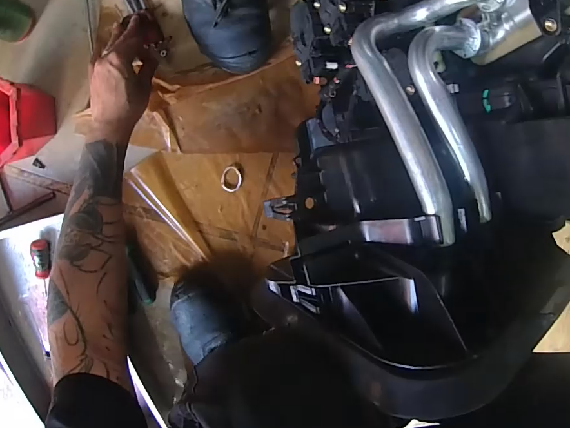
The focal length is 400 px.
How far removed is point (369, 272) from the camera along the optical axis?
21.6cm

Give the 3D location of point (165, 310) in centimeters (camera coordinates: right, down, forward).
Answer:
(-19.7, 15.3, 60.7)

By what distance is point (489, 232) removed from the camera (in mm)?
228

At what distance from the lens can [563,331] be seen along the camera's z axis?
0.746 m

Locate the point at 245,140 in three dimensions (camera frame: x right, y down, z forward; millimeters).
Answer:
(-58, -104, 564)

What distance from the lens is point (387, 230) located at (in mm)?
224

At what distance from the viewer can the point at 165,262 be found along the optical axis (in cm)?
59.3

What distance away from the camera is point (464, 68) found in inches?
10.35

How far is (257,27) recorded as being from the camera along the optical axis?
478 millimetres

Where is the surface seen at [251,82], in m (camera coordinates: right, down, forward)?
(-0.051, -0.185, 0.541)

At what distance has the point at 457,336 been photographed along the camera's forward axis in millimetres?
172

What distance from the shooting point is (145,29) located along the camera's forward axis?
1.607 feet
